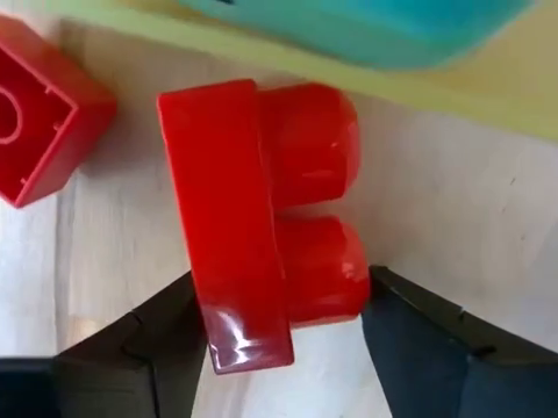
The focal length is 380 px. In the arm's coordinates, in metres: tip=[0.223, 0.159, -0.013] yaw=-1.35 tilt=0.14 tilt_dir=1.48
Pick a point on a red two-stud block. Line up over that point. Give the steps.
Red two-stud block: at (264, 209)
Spot straight below the gripper: (284, 277)
Error right in the image ≈ -0.003 m
Error up in the image ≈ 0.029 m
Image right, in the arm's axes = (cos(yaw), sin(yaw)) = (cos(-1.35), sin(-1.35)) = (0.219, -0.976)
Image up, in the arm's axes = (-sin(yaw), cos(yaw)) = (0.976, 0.219)
Move = error right × image right + error up × image up = -0.003 × (0.219, -0.976) + 0.029 × (0.976, 0.219) = (0.028, 0.009) m
New position = tip + move = (0.223, 0.159) + (0.028, 0.009) = (0.251, 0.168) m
Length of the move = √(0.028² + 0.009²) = 0.029 m
Lined up before the move (within 0.02 m)? 0.029 ≥ 0.02, so no
